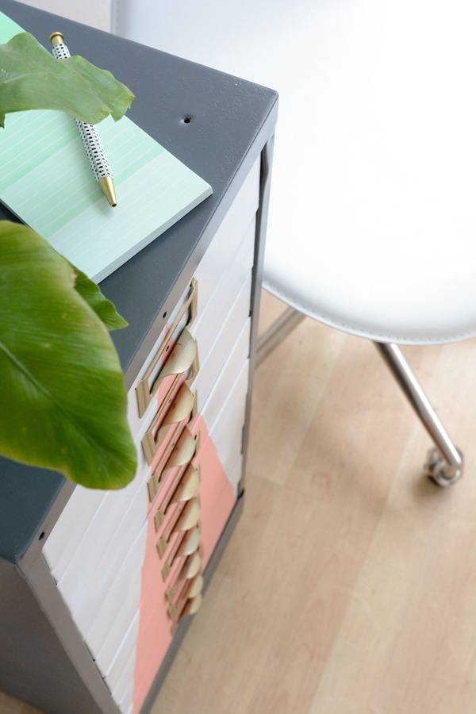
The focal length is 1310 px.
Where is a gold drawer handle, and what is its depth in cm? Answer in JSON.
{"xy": [145, 383], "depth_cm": 93.5}
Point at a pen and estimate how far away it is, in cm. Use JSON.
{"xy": [90, 136], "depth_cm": 92.1}
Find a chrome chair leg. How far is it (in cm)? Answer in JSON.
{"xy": [414, 393], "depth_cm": 159.1}
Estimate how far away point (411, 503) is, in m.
1.696
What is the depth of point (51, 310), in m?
0.682
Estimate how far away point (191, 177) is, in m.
0.928
